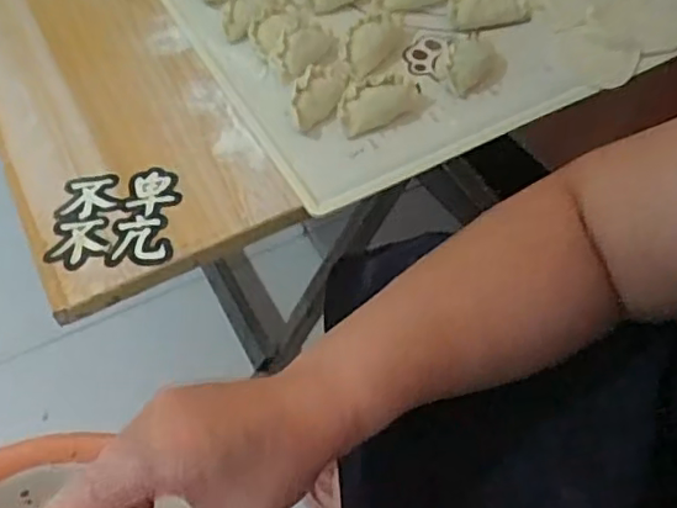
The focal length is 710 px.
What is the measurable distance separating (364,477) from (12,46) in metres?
0.406

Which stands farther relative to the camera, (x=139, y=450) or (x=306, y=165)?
(x=306, y=165)

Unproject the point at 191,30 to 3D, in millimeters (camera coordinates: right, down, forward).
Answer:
(-110, -167, 532)

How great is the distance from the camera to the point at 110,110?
502 millimetres

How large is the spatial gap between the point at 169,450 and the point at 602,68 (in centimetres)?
39.4

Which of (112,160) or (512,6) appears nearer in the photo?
(112,160)

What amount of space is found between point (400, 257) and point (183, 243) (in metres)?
0.141

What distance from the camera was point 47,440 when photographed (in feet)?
1.574

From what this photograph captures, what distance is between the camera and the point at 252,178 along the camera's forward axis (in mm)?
452

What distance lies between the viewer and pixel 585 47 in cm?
51.2

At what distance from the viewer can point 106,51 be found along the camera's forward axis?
1.754ft

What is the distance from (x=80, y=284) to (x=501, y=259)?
0.779 ft

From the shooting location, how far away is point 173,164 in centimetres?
46.4

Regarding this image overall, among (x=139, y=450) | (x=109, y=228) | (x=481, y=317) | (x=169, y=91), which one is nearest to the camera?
(x=139, y=450)

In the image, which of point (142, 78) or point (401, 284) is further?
point (142, 78)

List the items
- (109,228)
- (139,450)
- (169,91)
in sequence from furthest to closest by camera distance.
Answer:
(169,91), (109,228), (139,450)

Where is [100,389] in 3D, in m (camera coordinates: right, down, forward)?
(-0.319, 0.181, 0.956)

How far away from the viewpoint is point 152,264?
1.374 feet

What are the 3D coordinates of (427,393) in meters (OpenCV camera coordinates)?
(0.045, 0.071, 0.361)

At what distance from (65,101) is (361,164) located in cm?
21.7

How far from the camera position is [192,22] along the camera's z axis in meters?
0.536

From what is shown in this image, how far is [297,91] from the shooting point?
1.540 ft

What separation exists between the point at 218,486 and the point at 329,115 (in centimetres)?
26.8
